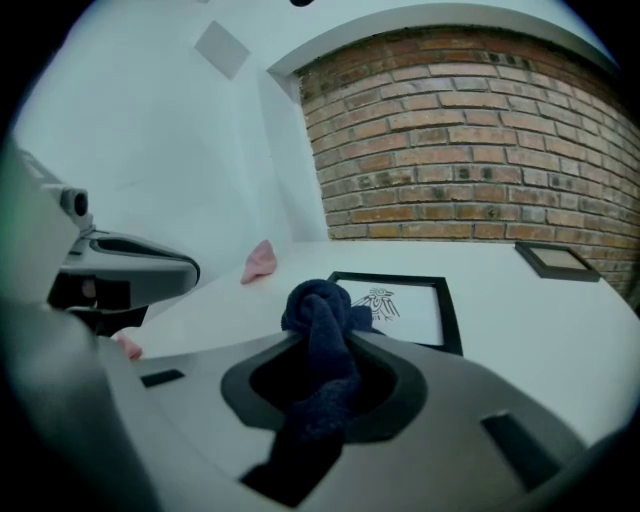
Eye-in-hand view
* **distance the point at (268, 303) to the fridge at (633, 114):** No fridge in this image
